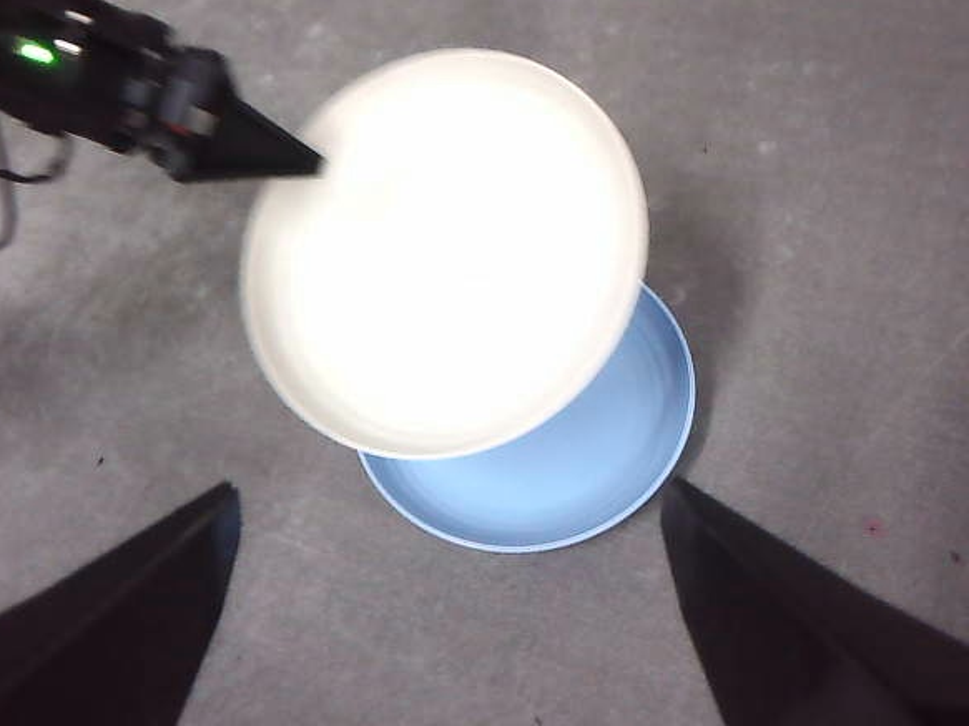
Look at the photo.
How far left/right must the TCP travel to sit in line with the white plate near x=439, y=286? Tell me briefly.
Roughly 0.006 metres left.

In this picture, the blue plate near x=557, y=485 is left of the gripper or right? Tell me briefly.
Hmm, right.

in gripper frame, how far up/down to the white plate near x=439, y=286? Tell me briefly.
It's 0.045 metres down.

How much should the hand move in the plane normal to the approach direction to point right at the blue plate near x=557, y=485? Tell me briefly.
The gripper should go 0.059 metres right and 0.162 metres down.

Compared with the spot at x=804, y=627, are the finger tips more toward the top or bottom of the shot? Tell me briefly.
The finger tips are closer to the top edge than the spot at x=804, y=627.

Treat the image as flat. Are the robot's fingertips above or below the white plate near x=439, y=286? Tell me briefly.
The robot's fingertips appear below the white plate near x=439, y=286 in the image.

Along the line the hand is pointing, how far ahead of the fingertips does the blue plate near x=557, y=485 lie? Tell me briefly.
It's 0.252 metres.

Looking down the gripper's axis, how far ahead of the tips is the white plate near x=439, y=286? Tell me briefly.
Approximately 0.251 metres.

